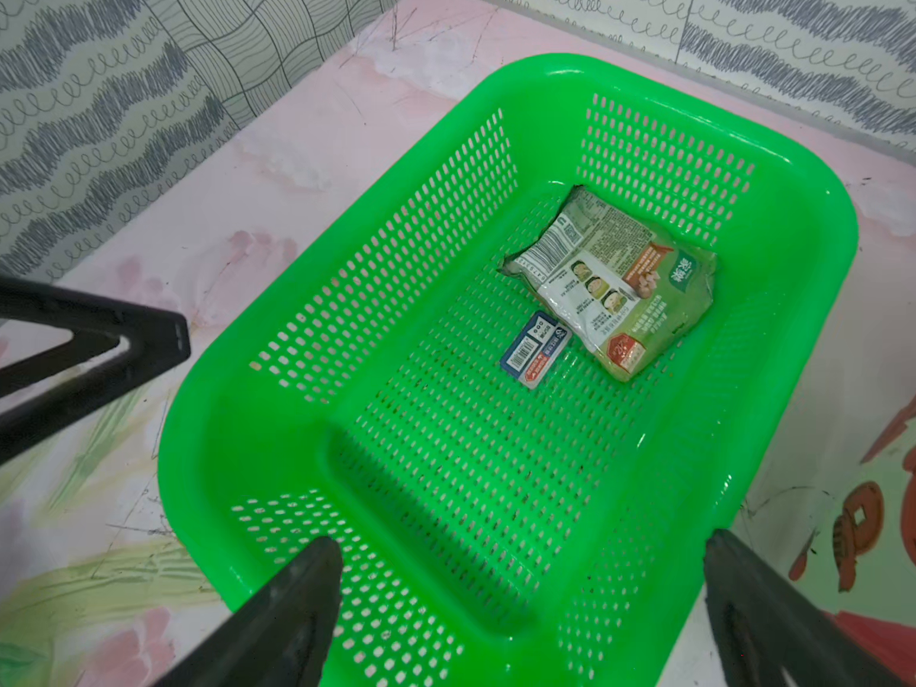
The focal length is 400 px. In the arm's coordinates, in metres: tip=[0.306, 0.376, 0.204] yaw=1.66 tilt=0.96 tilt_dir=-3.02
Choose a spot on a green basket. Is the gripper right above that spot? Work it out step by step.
Green basket: at (520, 513)
Spot straight below the gripper: (533, 555)
Gap right in the image: about -0.008 m
Gap up in the image: about 0.023 m
Image right, in the arm's axes = (cos(yaw), sin(yaw)) = (cos(1.66), sin(1.66)) = (-0.089, 0.996)
Image up, in the arm's axes = (-sin(yaw), cos(yaw)) = (-0.996, -0.089)
Move = gap right * image right + gap up * image up = -0.008 * (-0.089, 0.996) + 0.023 * (-0.996, -0.089) = (-0.022, -0.010) m
Goal = tip + move = (0.306, 0.376) + (-0.022, -0.010) = (0.284, 0.366) m
Length of the move = sqrt((-0.022)^2 + (-0.010)^2) = 0.024 m
Lined up (within 0.02 m)? 0.024 >= 0.02, so no
